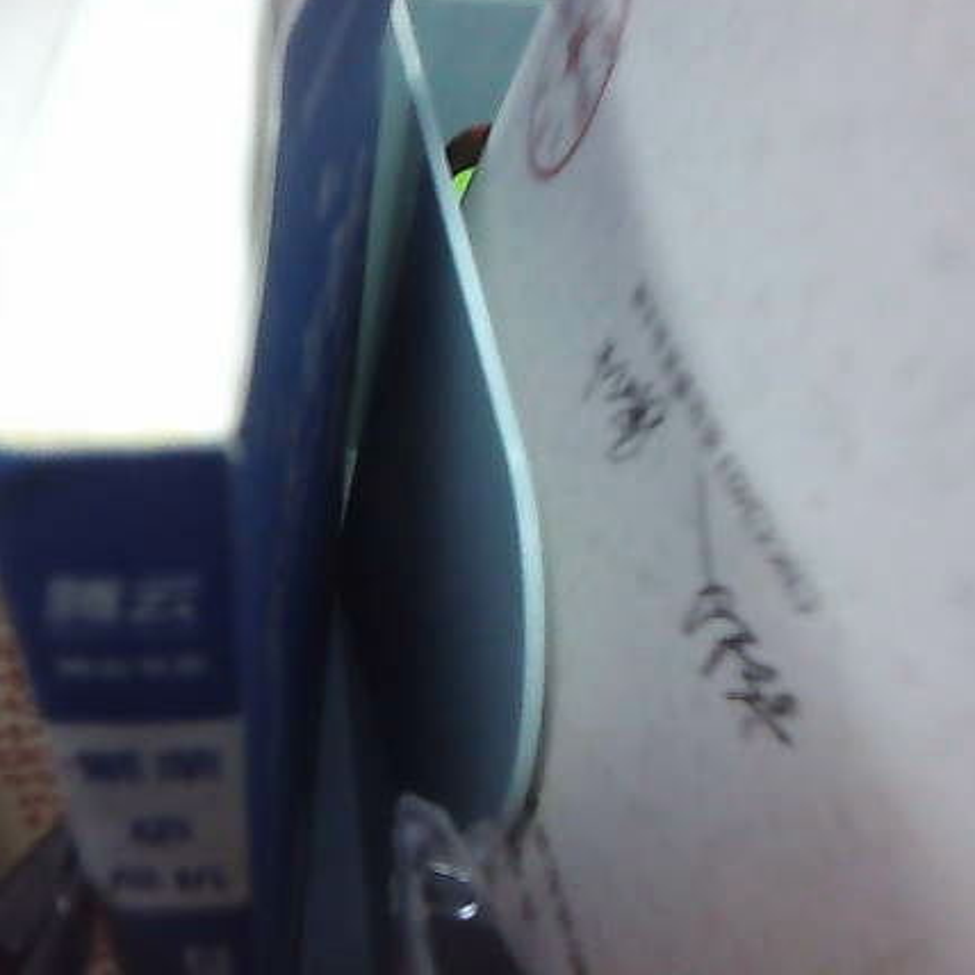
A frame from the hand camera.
### Find the gripper displacement, left-right and up-down in the camera view, that aligns it with the book at (126, 304).
left 0.005 m / up 0.053 m

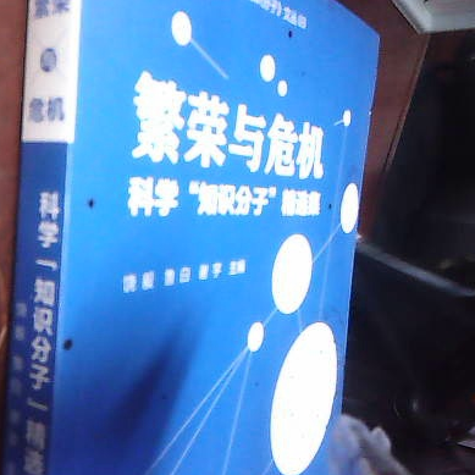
### Find the gripper displacement, left-right and up-down in the camera view, that aligns it with the blue book.
right 0.013 m / up 0.037 m

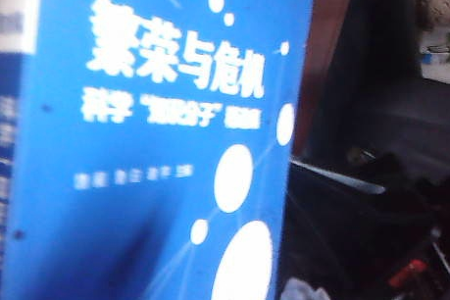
### Find the gripper displacement, left-right and up-down in the camera view, that aligns it with the blue book.
right 0.004 m / up 0.040 m

